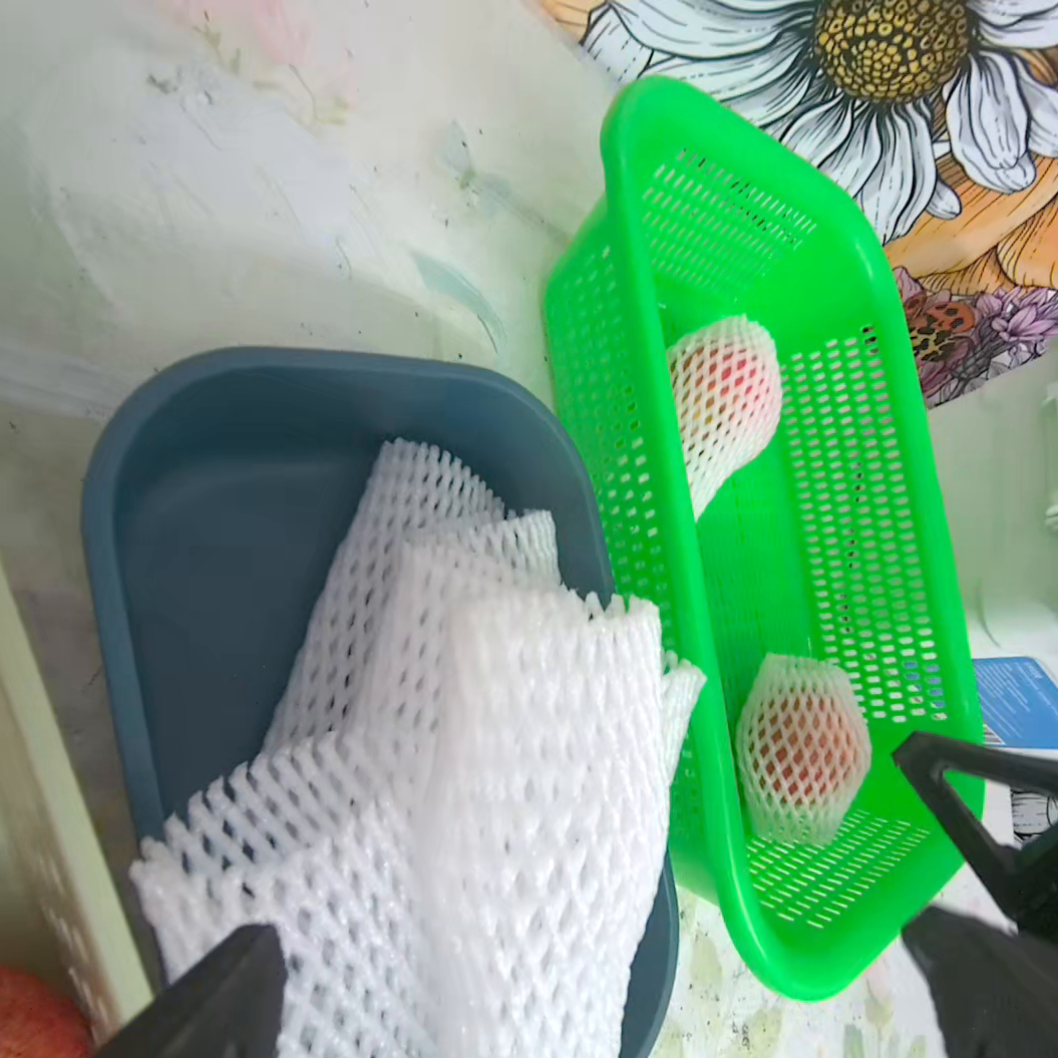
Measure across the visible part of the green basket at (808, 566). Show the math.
Actual size ~ 36.9 cm
Edge pixels: (659, 79), (878, 954)
Size in pixels = sqrt((878 - 659)**2 + (954 - 79)**2) = 902 px
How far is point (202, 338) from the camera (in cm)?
24.3
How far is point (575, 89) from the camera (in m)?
0.410
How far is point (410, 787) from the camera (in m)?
0.165
